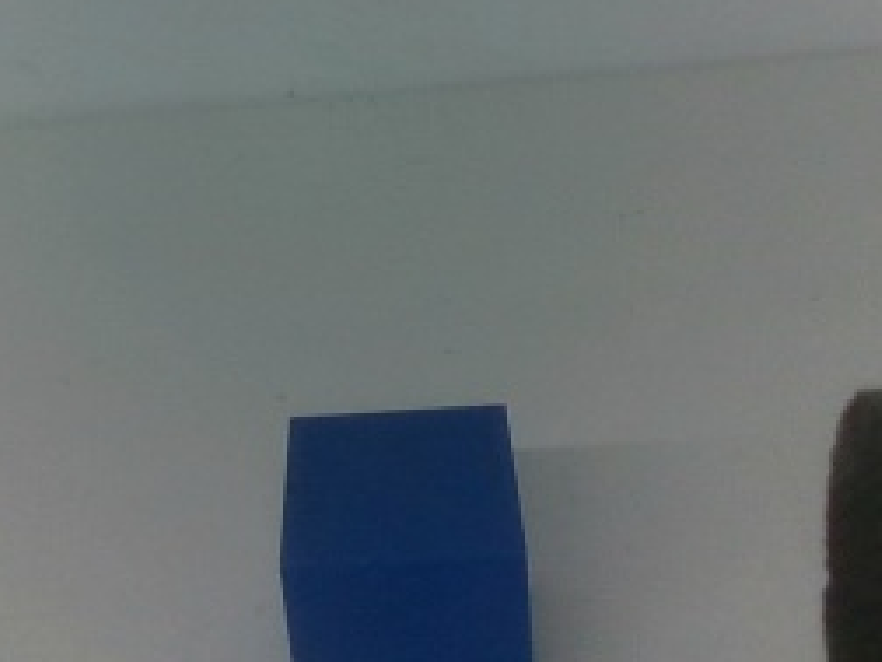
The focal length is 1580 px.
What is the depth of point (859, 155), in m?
0.550
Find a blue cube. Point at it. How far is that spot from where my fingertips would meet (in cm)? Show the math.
Where the fingertips would meet: at (345, 529), depth ≈ 11.9 cm
Blue cube: at (400, 537), depth ≈ 31.4 cm
Forward = object depth - fingertip depth = 31.4 - 11.9 = 19.5 cm
Right of the fingertips ≈ 1.8 cm
Down from the fingertips ≈ 5.2 cm
Straight-line distance = √(forward² + right² + down²) = √(19.5² + 1.8² + 5.2²) = 20.3 cm
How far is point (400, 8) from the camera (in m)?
0.616
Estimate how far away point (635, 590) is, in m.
0.372
